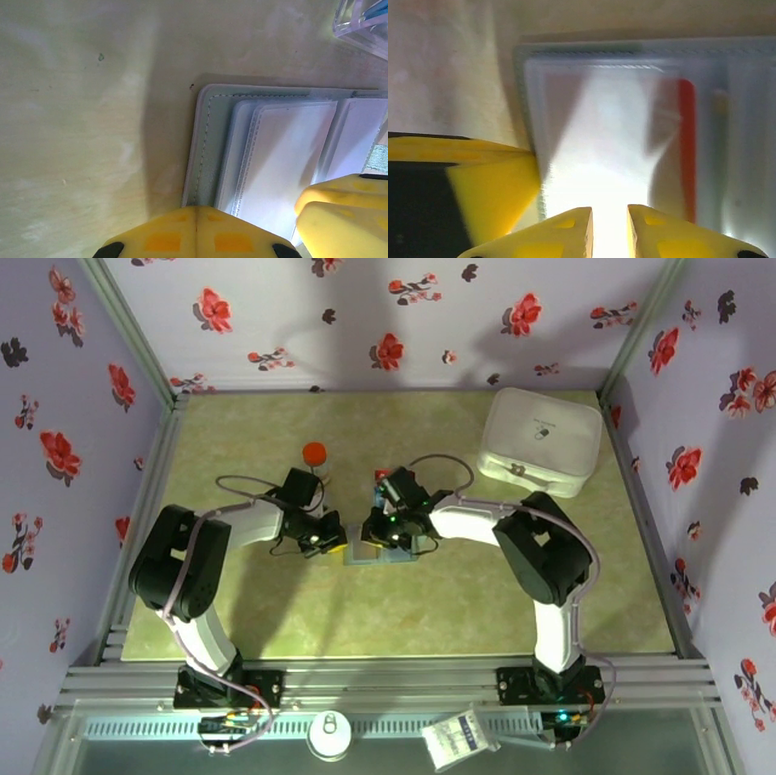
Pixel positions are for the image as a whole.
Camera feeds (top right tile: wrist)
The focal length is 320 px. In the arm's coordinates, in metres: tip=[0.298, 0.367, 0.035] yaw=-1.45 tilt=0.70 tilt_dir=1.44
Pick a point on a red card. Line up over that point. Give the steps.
Red card: pixel (686, 146)
Where the gripper would land: (634, 200)
Gap right in the image ≈ 0.017 m
Gap up in the image ≈ 0.023 m
Image right, in the arm's axes = (cos(yaw), sin(yaw)) = (cos(-1.45), sin(-1.45)) = (0.121, -0.993)
Image up, in the arm's axes = (-sin(yaw), cos(yaw)) = (0.993, 0.121)
Move = gap right × image right + gap up × image up = 0.017 × (0.121, -0.993) + 0.023 × (0.993, 0.121) = (0.025, -0.014) m
Target = tip + move = (0.298, 0.367) + (0.025, -0.014) = (0.323, 0.353) m
Length of the move = √(0.025² + (-0.014)²) = 0.029 m
Lined up to begin with (within 0.02 m)? 0.029 ≥ 0.02, so no
